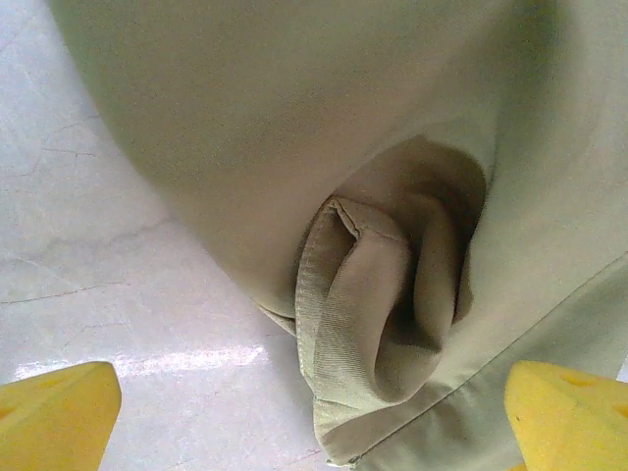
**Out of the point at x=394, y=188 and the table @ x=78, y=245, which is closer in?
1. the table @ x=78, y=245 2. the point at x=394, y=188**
1

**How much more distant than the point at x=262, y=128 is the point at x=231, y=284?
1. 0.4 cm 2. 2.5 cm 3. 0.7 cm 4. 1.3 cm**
2

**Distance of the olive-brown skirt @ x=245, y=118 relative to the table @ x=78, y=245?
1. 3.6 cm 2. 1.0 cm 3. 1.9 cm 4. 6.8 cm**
4

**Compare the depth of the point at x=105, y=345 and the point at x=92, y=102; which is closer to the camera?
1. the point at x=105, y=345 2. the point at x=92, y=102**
2

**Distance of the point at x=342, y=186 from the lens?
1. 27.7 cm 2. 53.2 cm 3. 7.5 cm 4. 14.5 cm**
4

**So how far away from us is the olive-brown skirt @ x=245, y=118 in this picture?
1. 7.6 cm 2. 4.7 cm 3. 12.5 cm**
3

